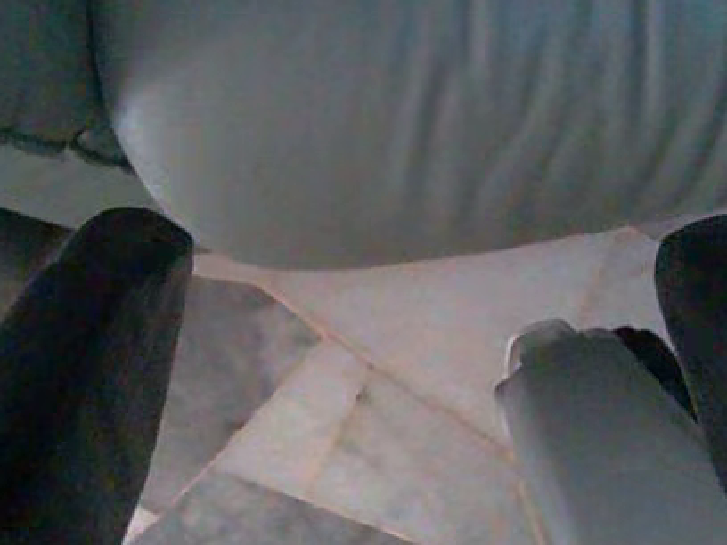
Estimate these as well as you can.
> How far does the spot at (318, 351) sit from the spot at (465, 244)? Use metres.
Approximately 0.401 m.
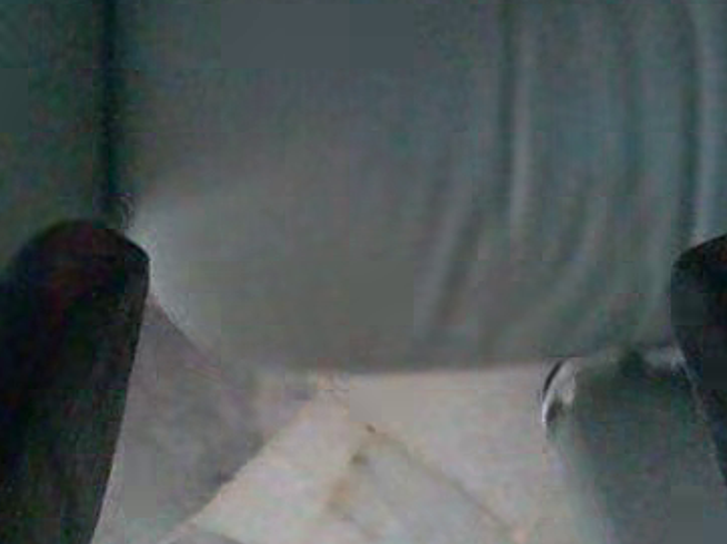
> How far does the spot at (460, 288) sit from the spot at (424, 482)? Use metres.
Approximately 0.436 m.
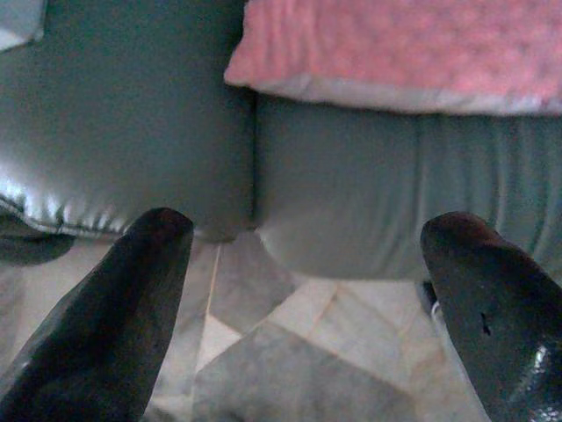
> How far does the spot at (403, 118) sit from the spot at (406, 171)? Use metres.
Approximately 0.044 m.
